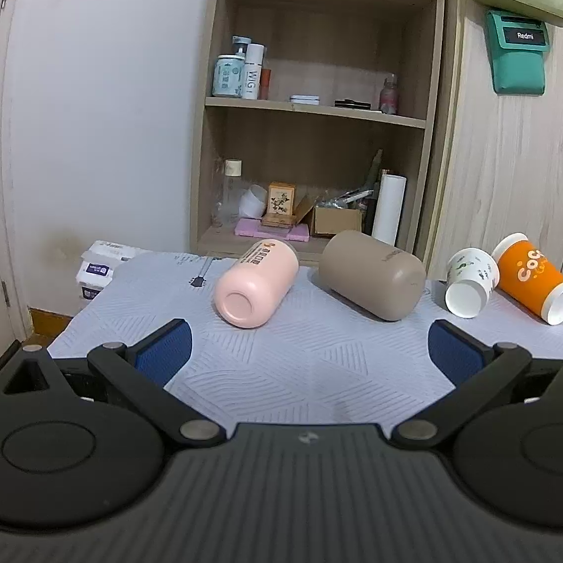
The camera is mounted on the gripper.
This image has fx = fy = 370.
Input: Can the hand, opened 10 cm, get around the pink bottle at <250, 291>?
Output: yes
Input: Out of the orange paper cup at <531, 280> and the pink bottle at <250, 291>, which one is the farther away? Answer in a sentence.
Output: In terms of distance to the camera, between the orange paper cup at <531, 280> and the pink bottle at <250, 291> the larger belongs to the orange paper cup.
